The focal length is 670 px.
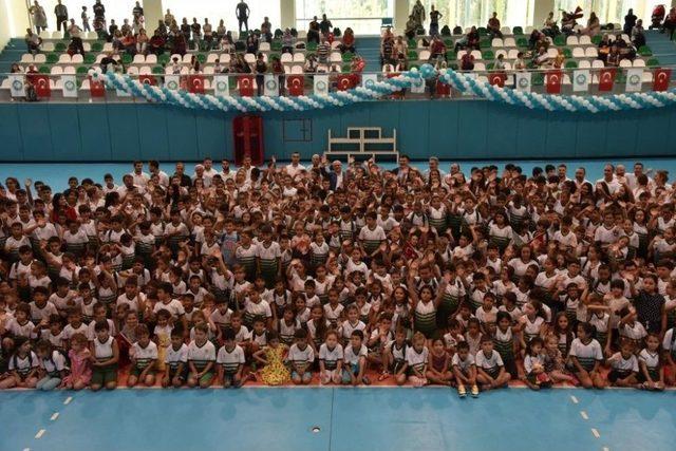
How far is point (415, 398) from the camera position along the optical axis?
28.8 ft

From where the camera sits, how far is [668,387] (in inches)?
349

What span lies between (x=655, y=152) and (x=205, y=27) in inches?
632

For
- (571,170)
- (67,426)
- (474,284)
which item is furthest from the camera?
(571,170)

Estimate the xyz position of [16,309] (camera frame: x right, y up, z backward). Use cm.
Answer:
(-444, -117, -918)

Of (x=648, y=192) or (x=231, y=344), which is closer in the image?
(x=231, y=344)

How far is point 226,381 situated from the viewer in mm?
9102

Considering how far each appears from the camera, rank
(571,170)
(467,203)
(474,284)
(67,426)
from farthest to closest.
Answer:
1. (571,170)
2. (467,203)
3. (474,284)
4. (67,426)

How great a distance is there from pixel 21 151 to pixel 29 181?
30.3 ft

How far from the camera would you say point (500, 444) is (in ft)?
25.6

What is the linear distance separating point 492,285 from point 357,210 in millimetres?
3115

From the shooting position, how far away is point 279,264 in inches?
426

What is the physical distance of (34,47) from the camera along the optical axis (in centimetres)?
2431

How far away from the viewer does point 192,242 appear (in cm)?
1180

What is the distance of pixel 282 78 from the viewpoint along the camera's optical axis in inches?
764

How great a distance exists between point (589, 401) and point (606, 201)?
5.44 m

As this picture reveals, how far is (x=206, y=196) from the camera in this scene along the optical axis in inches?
498

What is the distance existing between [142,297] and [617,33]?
22.1 metres

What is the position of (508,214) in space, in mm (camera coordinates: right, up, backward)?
(3138, 194, -12234)

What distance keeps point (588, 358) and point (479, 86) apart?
11.6 metres

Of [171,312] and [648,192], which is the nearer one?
[171,312]

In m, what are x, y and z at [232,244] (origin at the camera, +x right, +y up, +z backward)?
(-1.75, -0.32, -11.10)

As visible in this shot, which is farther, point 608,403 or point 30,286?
point 30,286
